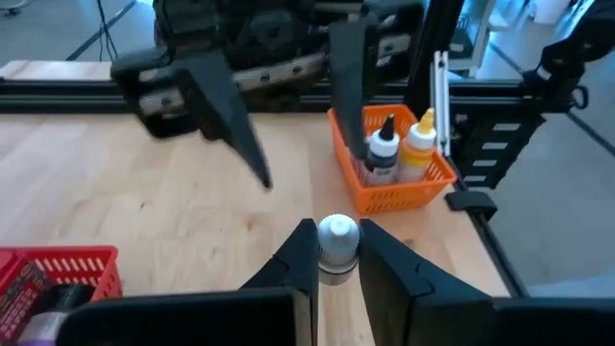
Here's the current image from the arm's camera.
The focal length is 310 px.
**Question:** closer one? pixel (104, 186) / pixel (51, 24)
**Answer:** pixel (104, 186)

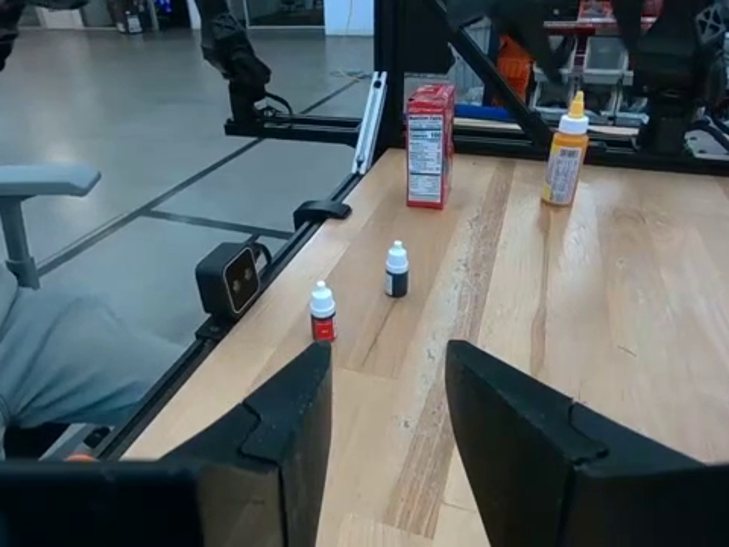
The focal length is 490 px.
**Question:** closer one? pixel (426, 295) / pixel (135, 269)
**Answer:** pixel (426, 295)

